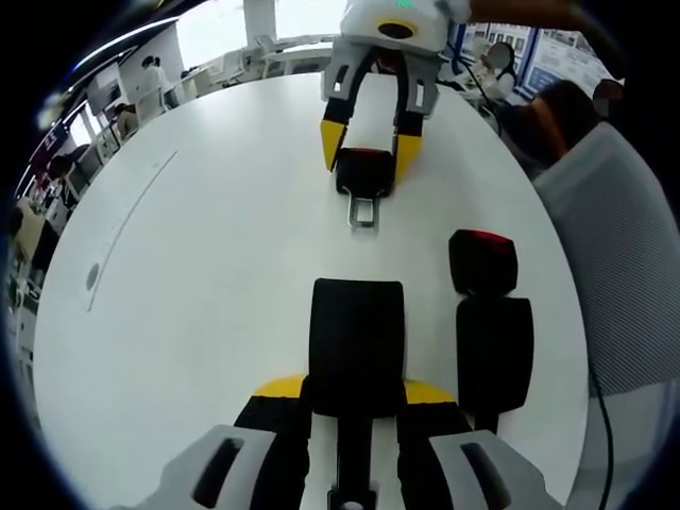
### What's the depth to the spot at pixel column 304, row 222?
181 mm

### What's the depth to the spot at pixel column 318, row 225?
179 mm

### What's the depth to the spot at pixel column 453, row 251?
155 mm

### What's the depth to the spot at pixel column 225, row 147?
246 mm

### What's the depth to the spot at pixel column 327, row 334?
107 mm

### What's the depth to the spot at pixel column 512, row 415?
109 mm

